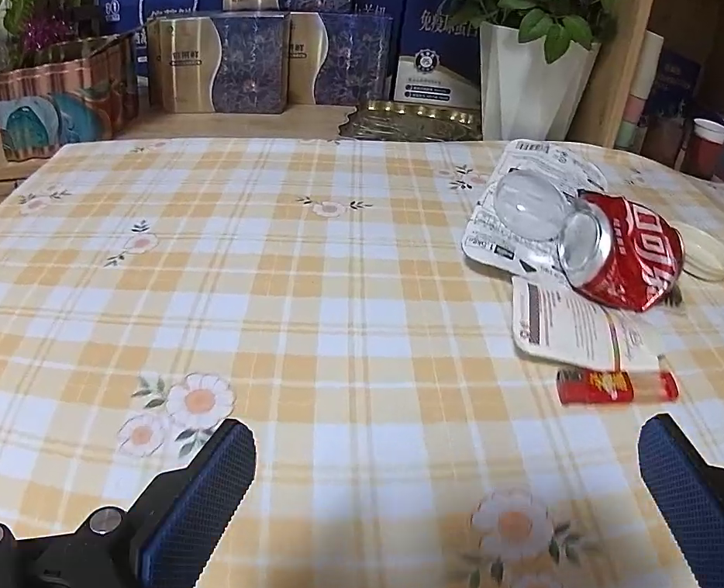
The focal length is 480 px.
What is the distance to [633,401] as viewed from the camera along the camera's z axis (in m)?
0.26

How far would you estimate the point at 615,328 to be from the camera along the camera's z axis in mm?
293

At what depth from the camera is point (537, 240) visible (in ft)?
1.19

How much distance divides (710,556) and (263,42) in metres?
0.78

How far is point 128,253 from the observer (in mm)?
353

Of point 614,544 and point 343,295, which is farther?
point 343,295

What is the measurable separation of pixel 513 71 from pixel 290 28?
1.221 ft

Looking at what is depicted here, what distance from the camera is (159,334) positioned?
28.5 cm

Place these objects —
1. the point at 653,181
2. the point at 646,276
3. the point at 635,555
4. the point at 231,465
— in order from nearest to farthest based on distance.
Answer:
the point at 231,465, the point at 635,555, the point at 646,276, the point at 653,181

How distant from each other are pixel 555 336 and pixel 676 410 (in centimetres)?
9.6

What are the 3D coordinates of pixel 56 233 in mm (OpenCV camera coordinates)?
(-285, -52, 372)

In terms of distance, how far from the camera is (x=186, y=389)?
0.832 ft

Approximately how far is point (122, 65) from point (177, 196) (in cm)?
39.1

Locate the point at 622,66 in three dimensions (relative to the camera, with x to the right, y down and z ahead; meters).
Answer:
(0.341, -0.313, 0.523)

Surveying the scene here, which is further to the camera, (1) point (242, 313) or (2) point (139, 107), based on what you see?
(2) point (139, 107)

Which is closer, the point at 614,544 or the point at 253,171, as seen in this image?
the point at 614,544

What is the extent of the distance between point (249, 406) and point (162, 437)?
0.05 meters

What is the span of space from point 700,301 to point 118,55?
0.82m

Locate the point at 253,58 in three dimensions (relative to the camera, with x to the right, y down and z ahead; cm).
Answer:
(-18.4, -36.5, 67.8)

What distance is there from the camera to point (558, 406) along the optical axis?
0.836ft

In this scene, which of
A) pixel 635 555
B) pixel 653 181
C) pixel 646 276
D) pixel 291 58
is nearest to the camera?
pixel 635 555

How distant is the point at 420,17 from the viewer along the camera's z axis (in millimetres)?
726

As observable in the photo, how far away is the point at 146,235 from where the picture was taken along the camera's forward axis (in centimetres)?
37.5
